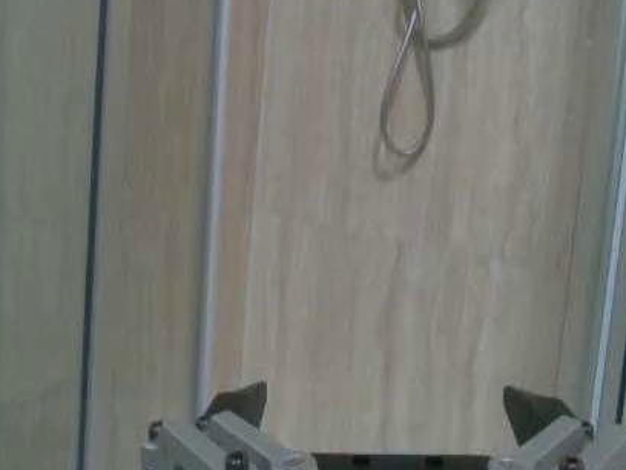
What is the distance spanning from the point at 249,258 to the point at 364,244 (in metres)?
0.31

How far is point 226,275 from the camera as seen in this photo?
121.8 cm

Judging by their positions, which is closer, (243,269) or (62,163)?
(62,163)

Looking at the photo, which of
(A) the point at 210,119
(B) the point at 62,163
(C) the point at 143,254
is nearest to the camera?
(A) the point at 210,119

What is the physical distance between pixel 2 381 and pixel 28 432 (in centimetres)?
7.9

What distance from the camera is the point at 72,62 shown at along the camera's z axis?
795 millimetres

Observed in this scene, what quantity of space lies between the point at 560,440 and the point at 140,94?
90.4 cm

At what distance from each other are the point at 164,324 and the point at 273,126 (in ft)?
1.47

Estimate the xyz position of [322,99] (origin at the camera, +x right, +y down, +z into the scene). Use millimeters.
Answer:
(28, -247, 1204)

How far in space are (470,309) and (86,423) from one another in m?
0.81

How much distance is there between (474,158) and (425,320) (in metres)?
0.29

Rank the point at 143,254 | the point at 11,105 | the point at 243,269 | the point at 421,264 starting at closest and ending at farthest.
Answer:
the point at 11,105, the point at 143,254, the point at 421,264, the point at 243,269

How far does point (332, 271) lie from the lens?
1.20 metres

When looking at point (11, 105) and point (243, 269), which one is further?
point (243, 269)

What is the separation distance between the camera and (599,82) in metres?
0.92

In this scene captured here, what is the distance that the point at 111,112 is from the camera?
0.46 metres

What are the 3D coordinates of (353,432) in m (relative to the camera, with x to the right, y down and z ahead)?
(0.101, 0.353, 1.189)

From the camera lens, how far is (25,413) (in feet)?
2.56

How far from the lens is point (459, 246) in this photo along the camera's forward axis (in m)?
1.08

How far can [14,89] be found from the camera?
2.379ft

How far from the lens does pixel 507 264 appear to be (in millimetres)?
1037

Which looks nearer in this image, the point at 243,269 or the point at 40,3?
the point at 40,3

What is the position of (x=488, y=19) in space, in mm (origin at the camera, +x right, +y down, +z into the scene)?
(384, -353, 1048)
